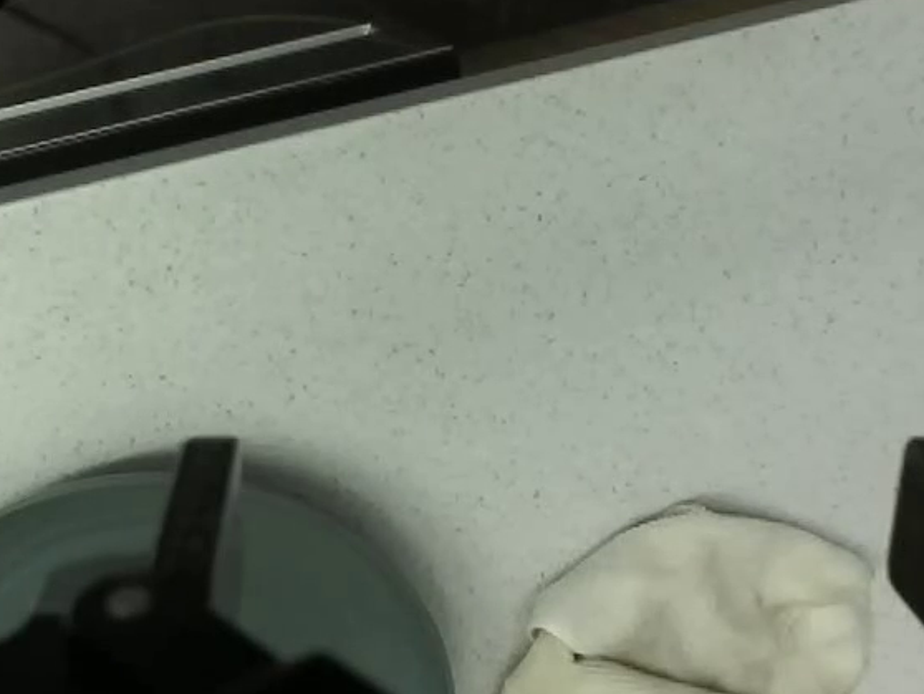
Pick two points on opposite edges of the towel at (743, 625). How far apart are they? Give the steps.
Real size ≈ 15.9 cm
Edge pixels: (528, 639), (868, 617)
Apparent size = √((868 - 528)² + (639 - 617)²) = 341 px
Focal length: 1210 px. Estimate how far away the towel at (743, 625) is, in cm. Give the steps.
Distance = focal length × real size / apparent size = 1210 × 15.9 / 341 = 56.4 cm
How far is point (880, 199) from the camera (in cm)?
48.2
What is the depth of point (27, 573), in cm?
48.7
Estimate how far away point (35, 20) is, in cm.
111.4
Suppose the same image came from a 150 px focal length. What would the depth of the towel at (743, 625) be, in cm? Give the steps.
Distance = focal length × real size / apparent size = 150 × 15.9 / 341 = 7.0 cm
